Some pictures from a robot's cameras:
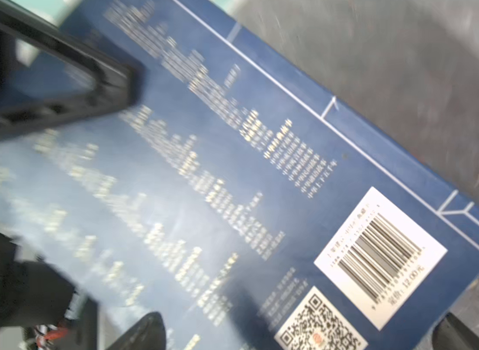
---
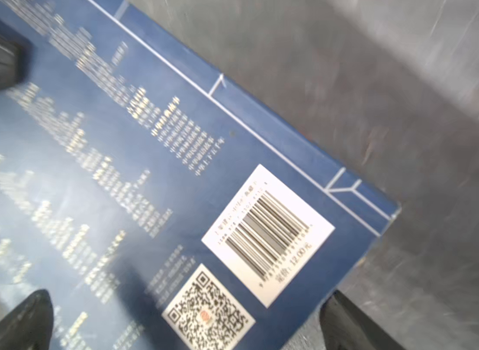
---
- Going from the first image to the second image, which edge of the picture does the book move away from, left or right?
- Right.
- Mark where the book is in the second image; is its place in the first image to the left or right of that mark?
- Right.
